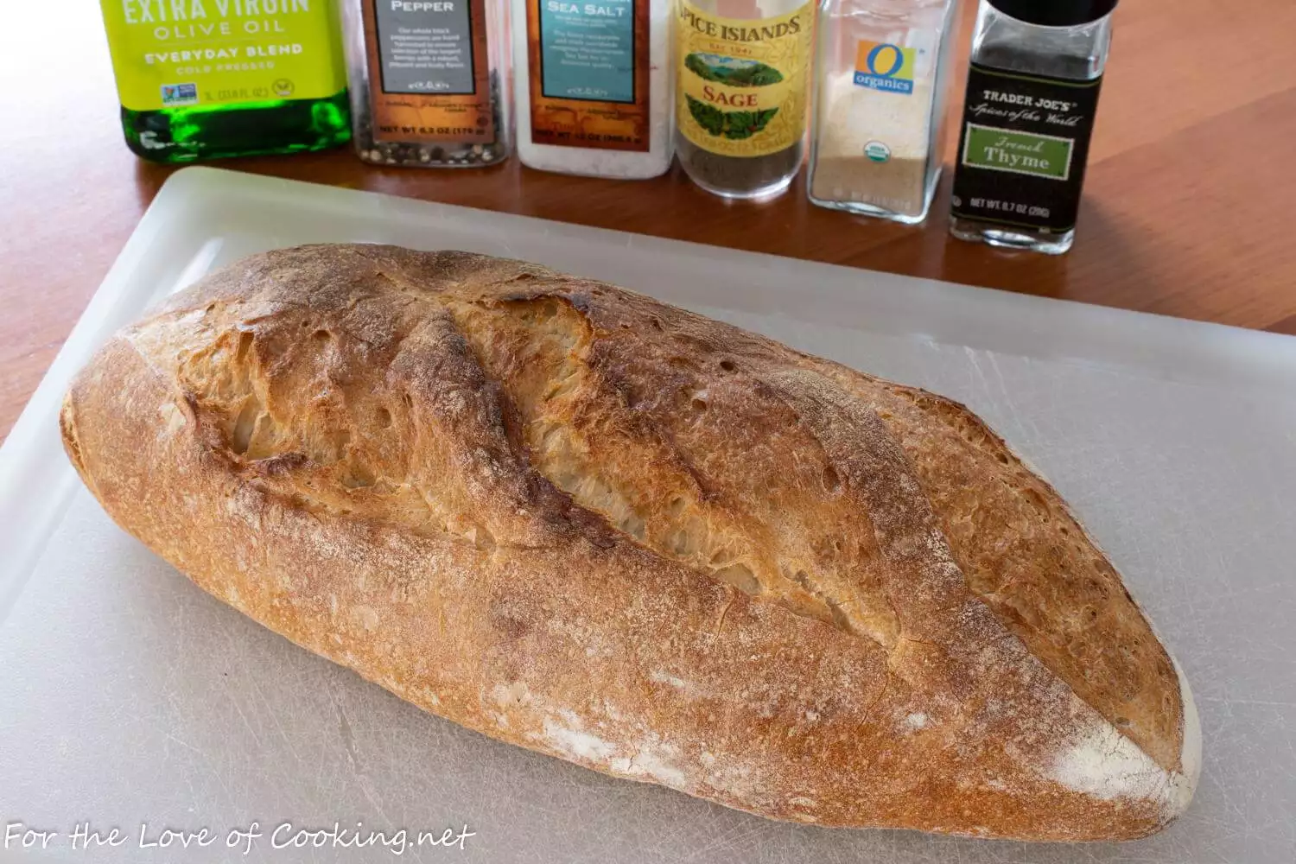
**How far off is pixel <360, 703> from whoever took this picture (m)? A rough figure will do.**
Its depth is about 0.64 metres.

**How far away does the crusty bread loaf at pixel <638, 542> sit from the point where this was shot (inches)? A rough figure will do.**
The depth is 24 inches.

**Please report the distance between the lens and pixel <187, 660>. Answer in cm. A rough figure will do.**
65 centimetres, roughly.

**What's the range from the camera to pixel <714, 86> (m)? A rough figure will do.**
Looks like 0.73 metres.

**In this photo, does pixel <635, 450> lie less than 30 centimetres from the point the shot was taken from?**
no

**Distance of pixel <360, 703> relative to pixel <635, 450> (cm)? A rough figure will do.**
That's roughly 11 centimetres.

